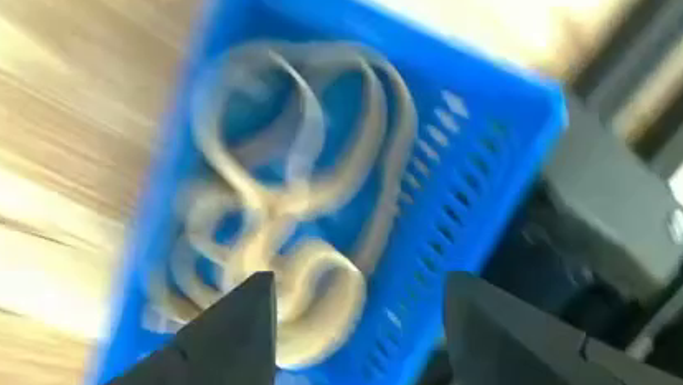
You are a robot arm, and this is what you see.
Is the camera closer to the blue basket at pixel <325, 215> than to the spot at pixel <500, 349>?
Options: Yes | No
No
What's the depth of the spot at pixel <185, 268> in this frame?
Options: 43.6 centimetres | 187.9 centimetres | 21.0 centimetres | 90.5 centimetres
21.0 centimetres
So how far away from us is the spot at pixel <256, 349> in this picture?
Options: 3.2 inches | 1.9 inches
3.2 inches
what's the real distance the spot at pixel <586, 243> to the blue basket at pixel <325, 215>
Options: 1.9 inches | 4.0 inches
4.0 inches
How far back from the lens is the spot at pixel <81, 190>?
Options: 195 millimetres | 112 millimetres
195 millimetres
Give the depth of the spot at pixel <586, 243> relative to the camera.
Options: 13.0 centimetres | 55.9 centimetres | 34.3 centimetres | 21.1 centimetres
21.1 centimetres
